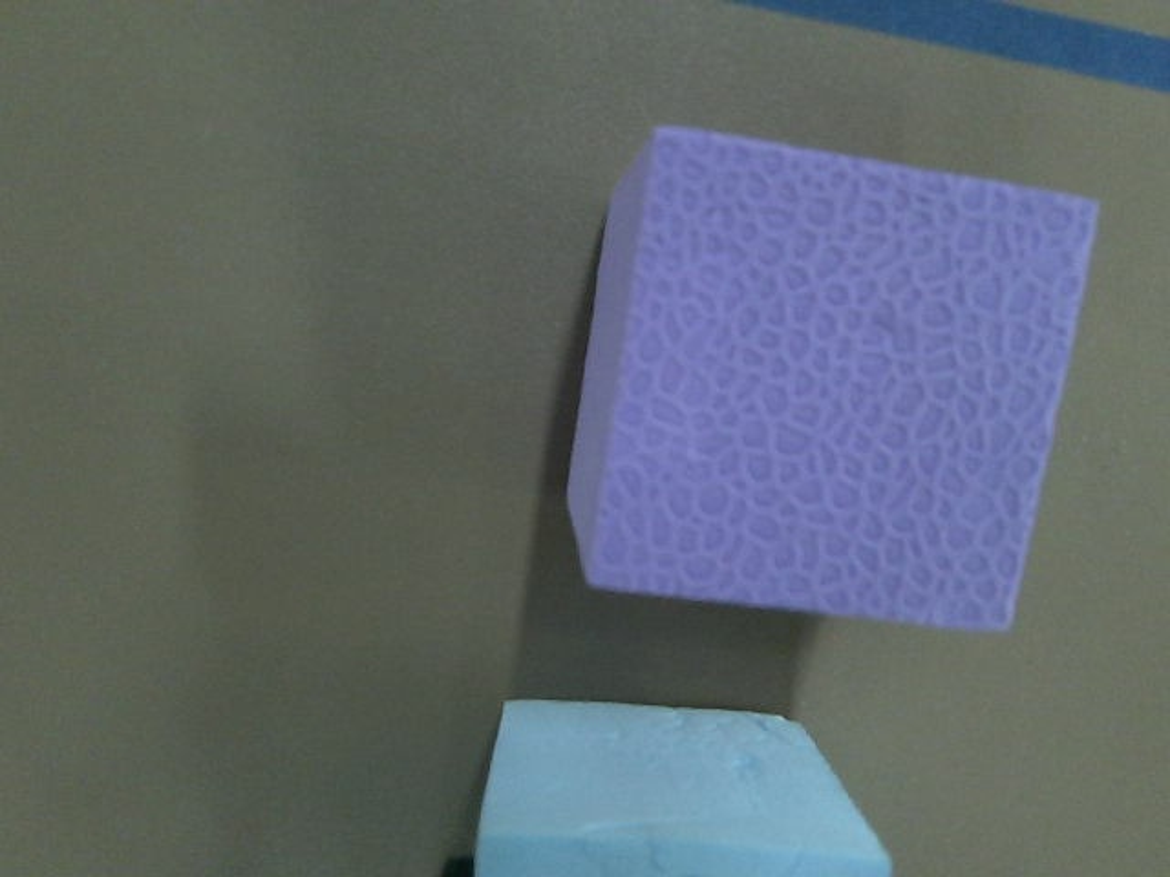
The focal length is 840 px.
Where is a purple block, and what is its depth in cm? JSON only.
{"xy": [830, 342], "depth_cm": 11.0}
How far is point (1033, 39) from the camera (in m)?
0.166
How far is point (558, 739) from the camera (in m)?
0.158
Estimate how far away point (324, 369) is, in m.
0.165
